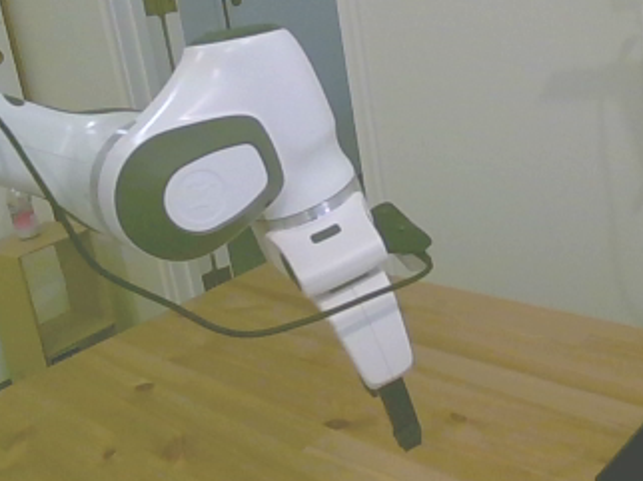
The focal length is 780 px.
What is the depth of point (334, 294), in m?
0.534
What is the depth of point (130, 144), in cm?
48.8
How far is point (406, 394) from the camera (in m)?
0.602
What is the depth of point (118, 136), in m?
0.511
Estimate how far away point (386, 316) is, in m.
0.534
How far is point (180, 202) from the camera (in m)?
0.482
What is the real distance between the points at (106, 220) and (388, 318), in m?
0.195
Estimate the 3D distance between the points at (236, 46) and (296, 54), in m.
0.045
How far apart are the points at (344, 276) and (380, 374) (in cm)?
7.4
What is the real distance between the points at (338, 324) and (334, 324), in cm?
0.3
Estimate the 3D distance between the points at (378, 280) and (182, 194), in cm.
14.4
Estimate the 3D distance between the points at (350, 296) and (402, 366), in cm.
6.3
